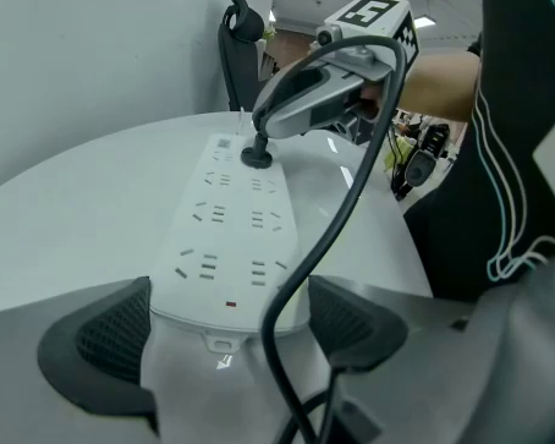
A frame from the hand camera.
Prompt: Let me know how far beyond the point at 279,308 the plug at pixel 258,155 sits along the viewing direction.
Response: 2 in.

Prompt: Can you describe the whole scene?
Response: A white power strip with many outlets lies on a curved white table, between the dark-tipped fingers of the gripper nearest the camera. Another gripper, with a black and white marker on it and a person's arm behind it, holds a black plug at the strip's far end. A thick black cord curves across the front, and a pale wall and a room with ceiling lights are in the background.

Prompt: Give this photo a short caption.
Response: Gripper plugging into a white power strip

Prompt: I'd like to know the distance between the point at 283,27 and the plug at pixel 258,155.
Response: 236 in.

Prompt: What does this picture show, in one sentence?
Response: A gripper holds a black plug at the far end of a white power strip on a white table, with a black cord looping across the view.

